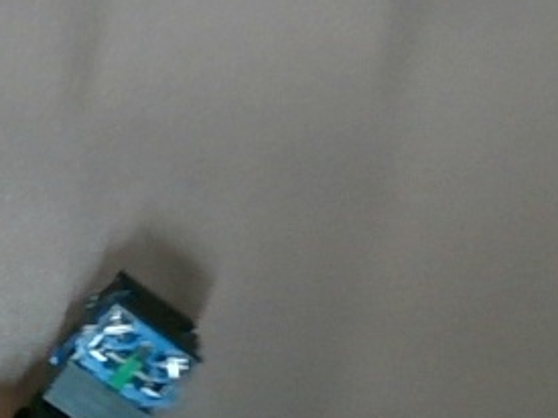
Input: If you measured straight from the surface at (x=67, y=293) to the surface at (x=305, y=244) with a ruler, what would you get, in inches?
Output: approximately 3.1 in
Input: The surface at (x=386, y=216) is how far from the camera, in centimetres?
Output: approximately 26.3 cm
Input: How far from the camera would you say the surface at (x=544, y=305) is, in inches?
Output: approximately 11.1 in
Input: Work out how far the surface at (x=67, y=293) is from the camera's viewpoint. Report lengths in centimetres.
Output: approximately 25.6 cm
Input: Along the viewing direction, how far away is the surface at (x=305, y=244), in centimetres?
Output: approximately 26.2 cm
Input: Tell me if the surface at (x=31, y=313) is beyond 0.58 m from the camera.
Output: no
